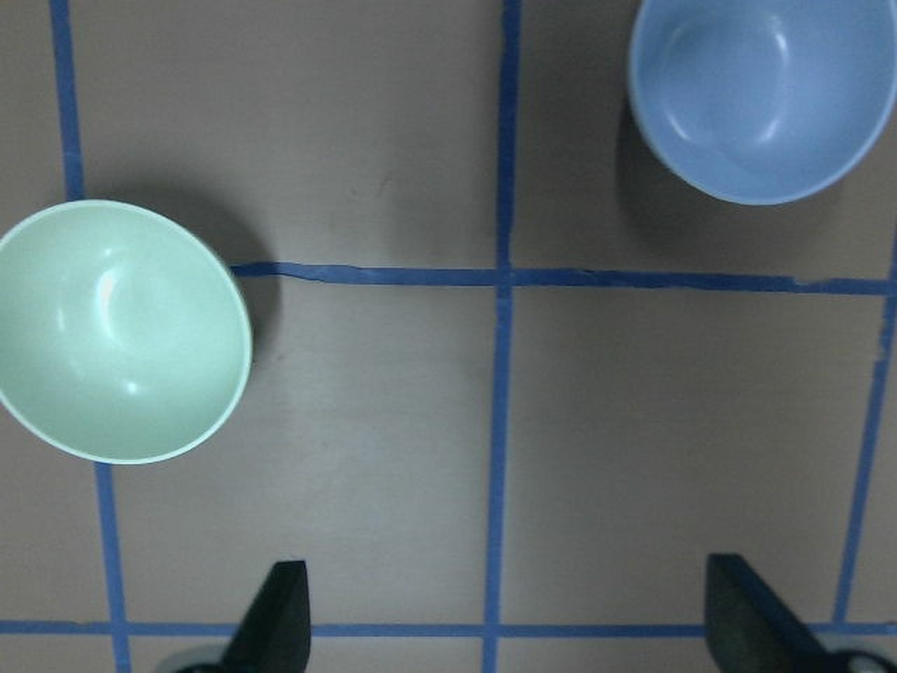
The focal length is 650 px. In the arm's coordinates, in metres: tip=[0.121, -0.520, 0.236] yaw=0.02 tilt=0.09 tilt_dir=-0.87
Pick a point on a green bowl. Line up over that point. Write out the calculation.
Green bowl: at (126, 332)
Spot straight below the gripper: (453, 363)
Offset right in the picture ~ -0.186 m
Offset up in the picture ~ 0.028 m
Picture right, in the arm's axes = (cos(yaw), sin(yaw)) = (cos(0.02), sin(0.02)) = (1.000, 0.020)
Picture up, in the arm's axes = (-sin(yaw), cos(yaw)) = (-0.020, 1.000)
Move = offset right * picture right + offset up * picture up = -0.186 * (1.000, 0.020) + 0.028 * (-0.020, 1.000) = (-0.187, 0.024) m
Goal = tip + move = (0.121, -0.520) + (-0.187, 0.024) = (-0.066, -0.496) m
Distance to move = sqrt((-0.187)**2 + 0.024**2) = 0.189 m
Already lined up (within 0.02 m)? 0.189 >= 0.02, so no
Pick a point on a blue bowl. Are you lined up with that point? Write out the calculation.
Blue bowl: at (761, 98)
Spot straight below the gripper: (453, 363)
Offset right in the picture ~ 0.174 m
Offset up in the picture ~ 0.149 m
Picture right, in the arm's axes = (cos(yaw), sin(yaw)) = (cos(0.02), sin(0.02)) = (1.000, 0.020)
Picture up, in the arm's axes = (-sin(yaw), cos(yaw)) = (-0.020, 1.000)
Move = offset right * picture right + offset up * picture up = 0.174 * (1.000, 0.020) + 0.149 * (-0.020, 1.000) = (0.171, 0.152) m
Goal = tip + move = (0.121, -0.520) + (0.171, 0.152) = (0.292, -0.368) m
Distance to move = sqrt(0.171**2 + 0.152**2) = 0.229 m
Lined up (within 0.02 m)? 0.229 >= 0.02, so no
